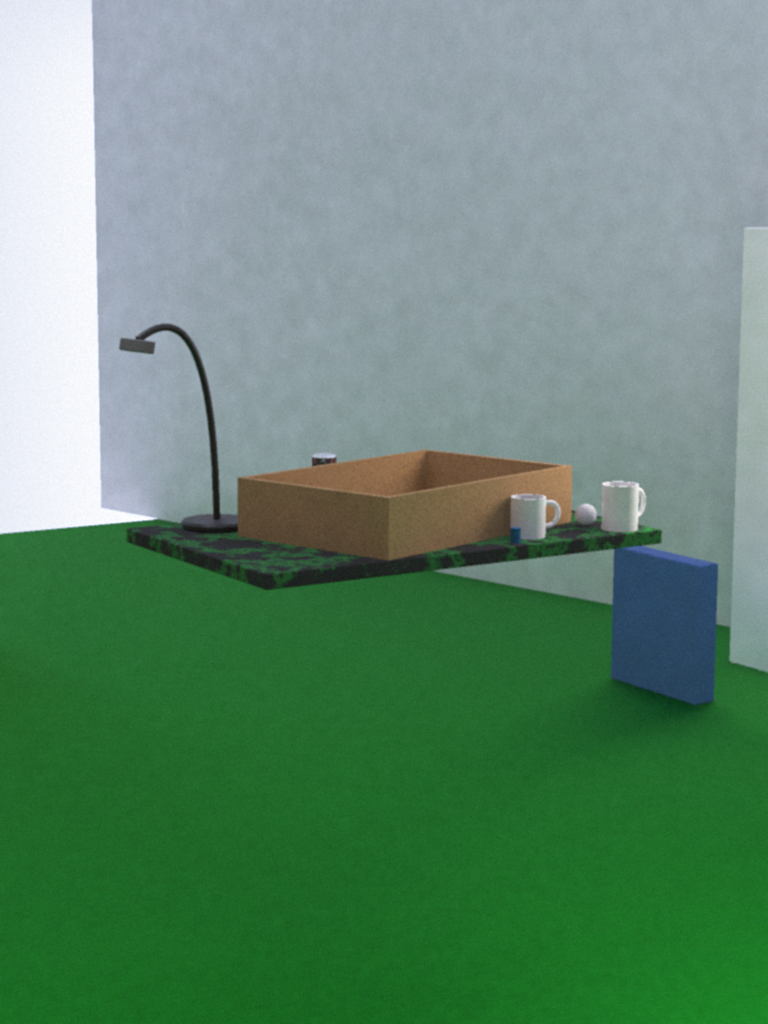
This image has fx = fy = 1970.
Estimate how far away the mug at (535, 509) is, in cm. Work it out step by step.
Real size ≈ 8.9 cm
Opposite edges: (535, 494), (535, 538)
Size in the image = 538 − 494 = 44 px
Depth = focal length × real size / size in the image = 1970 × 8.9 / 44 = 398.5 cm
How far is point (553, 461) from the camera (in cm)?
719.0
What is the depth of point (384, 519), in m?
3.738
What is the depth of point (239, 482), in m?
3.978
